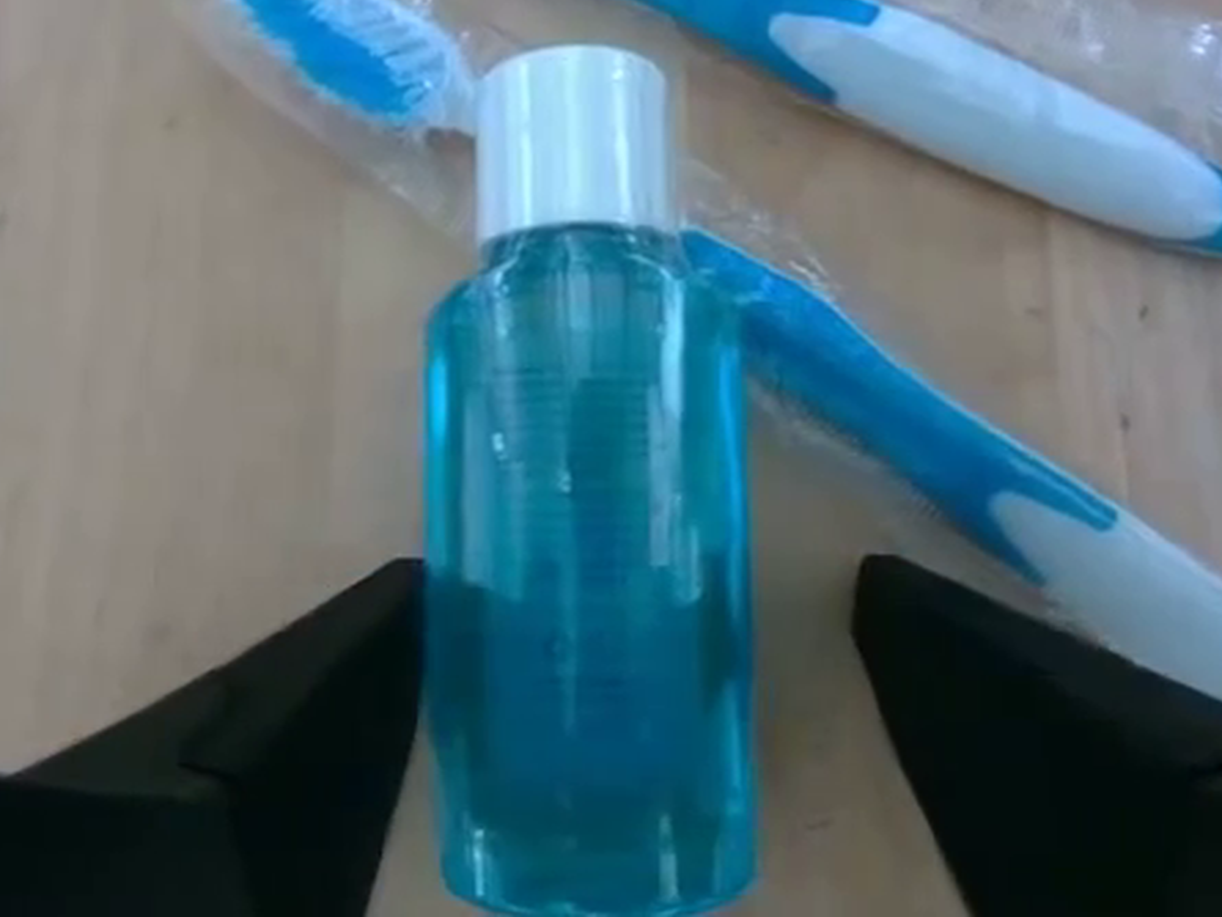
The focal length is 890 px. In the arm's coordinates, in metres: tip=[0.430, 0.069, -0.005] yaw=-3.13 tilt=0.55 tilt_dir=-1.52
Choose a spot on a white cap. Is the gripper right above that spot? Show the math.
White cap: pixel (578, 108)
Where the gripper would land: (638, 586)
Gap right in the image ≈ -0.006 m
Gap up in the image ≈ 0.045 m
Image right, in the arm's axes = (cos(yaw), sin(yaw)) = (cos(-3.13), sin(-3.13)) = (-1.000, -0.012)
Image up, in the arm's axes = (-sin(yaw), cos(yaw)) = (0.012, -1.000)
Move = gap right · image right + gap up · image up = -0.006 · (-1.000, -0.012) + 0.045 · (0.012, -1.000) = (0.007, -0.045) m
New position = tip + move = (0.430, 0.069) + (0.007, -0.045) = (0.437, 0.024) m
Length of the move = √(0.007² + (-0.045)²) = 0.046 m
Lined up (within 0.02 m)? 0.046 ≥ 0.02, so no
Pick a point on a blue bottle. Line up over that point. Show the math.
Blue bottle: pixel (589, 531)
Where the gripper would land: (638, 586)
Gap right in the image ≈ -0.006 m
Gap up in the image ≈ 0.004 m
Image right, in the arm's axes = (cos(yaw), sin(yaw)) = (cos(-3.13), sin(-3.13)) = (-1.000, -0.012)
Image up, in the arm's axes = (-sin(yaw), cos(yaw)) = (0.012, -1.000)
Move = gap right · image right + gap up · image up = -0.006 · (-1.000, -0.012) + 0.004 · (0.012, -1.000) = (0.006, -0.004) m
New position = tip + move = (0.430, 0.069) + (0.006, -0.004) = (0.436, 0.065) m
Length of the move = √(0.006² + (-0.004)²) = 0.007 m
Already lined up (within 0.02 m)? 0.007 < 0.02, so yes
